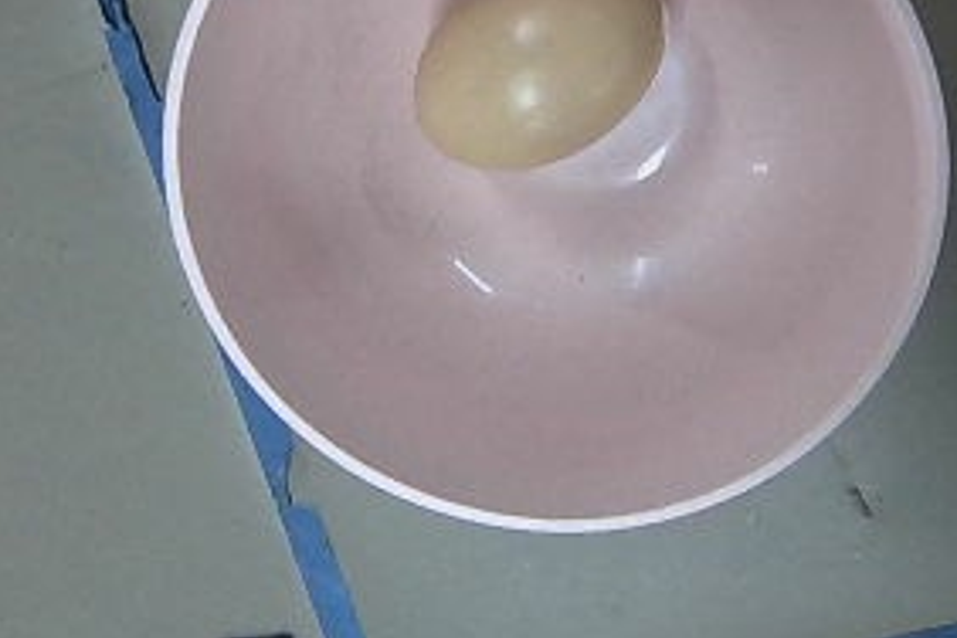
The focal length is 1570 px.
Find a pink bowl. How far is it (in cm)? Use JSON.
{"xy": [595, 341], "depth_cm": 35.6}
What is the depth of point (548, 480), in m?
0.327
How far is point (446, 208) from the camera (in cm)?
36.0
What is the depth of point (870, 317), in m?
0.314
